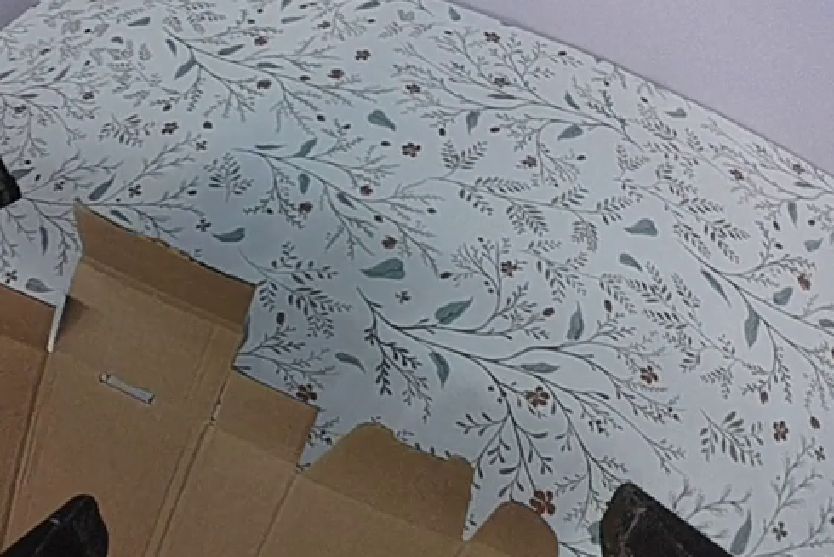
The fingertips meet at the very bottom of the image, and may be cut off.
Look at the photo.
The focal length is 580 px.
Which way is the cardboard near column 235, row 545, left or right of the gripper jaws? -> In the photo, the cardboard near column 235, row 545 is found to the left of the gripper.
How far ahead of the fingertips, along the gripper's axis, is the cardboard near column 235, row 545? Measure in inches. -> The along-axis distance from the fingertips to the cardboard near column 235, row 545 works out to 4.2 in.
